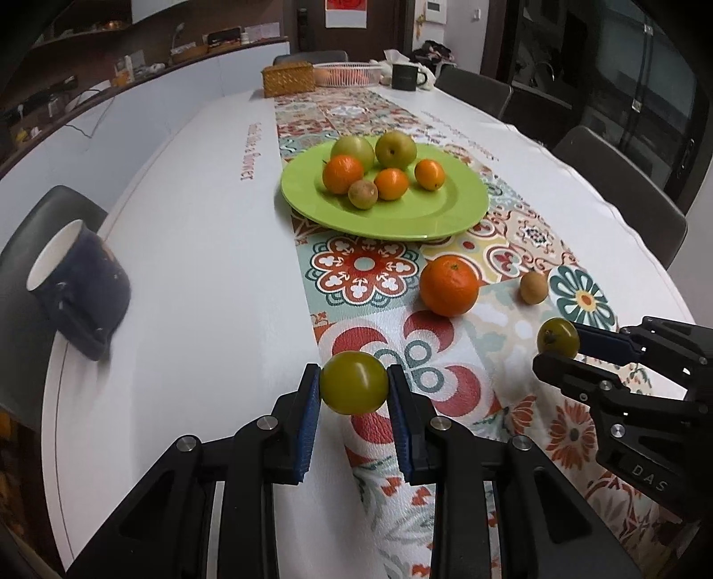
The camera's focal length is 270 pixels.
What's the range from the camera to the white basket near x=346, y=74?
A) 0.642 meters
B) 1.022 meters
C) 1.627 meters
A)

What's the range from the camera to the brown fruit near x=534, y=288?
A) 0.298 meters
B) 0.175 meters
B)

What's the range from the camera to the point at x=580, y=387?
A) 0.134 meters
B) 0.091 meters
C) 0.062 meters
B)

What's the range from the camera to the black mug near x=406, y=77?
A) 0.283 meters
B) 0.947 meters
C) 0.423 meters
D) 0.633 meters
D)

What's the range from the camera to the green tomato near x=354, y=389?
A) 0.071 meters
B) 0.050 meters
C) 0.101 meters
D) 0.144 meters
C)

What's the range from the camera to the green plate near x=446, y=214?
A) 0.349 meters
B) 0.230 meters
B)

